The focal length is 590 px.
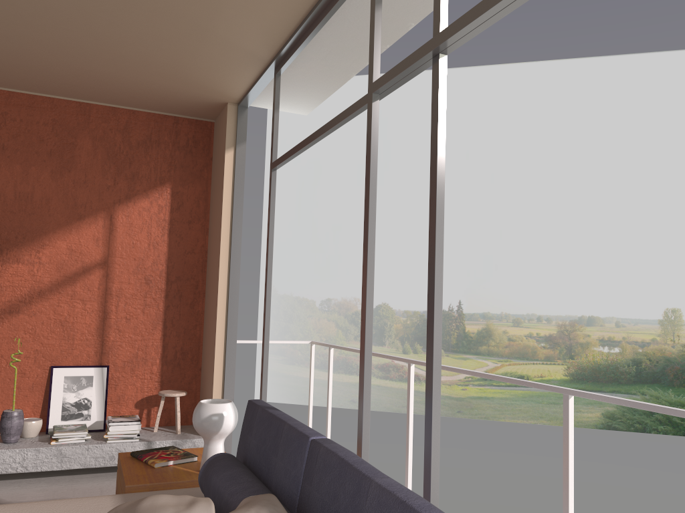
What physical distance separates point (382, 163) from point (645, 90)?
9258 mm

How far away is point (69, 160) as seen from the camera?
5201mm

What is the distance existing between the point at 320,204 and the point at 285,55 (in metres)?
18.8

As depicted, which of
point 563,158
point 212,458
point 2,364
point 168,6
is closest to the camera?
point 212,458

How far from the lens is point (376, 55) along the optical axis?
2716 millimetres

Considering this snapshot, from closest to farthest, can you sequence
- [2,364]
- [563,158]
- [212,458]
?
1. [212,458]
2. [2,364]
3. [563,158]

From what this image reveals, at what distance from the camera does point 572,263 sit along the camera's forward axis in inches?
795

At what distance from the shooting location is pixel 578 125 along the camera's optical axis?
2055 centimetres

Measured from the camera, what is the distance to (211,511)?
1.75m

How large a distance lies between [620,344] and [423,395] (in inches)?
267

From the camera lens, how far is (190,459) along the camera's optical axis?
3.10 metres

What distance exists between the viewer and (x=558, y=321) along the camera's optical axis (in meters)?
20.2

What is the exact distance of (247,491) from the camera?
208 cm

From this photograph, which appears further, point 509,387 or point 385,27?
point 509,387

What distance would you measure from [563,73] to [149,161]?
18.9 m

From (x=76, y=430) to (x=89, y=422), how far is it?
35 cm

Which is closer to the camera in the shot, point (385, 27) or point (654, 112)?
point (385, 27)

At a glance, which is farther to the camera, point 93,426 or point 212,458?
point 93,426

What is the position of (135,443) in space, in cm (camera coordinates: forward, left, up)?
(472, 165, -149)

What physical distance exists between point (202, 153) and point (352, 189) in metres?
17.1

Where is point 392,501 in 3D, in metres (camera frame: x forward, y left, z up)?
(1.45, -0.12, -0.60)

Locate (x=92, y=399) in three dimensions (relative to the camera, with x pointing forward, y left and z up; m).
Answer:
(5.09, 2.14, -1.23)

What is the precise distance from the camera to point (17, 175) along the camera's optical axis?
503 cm
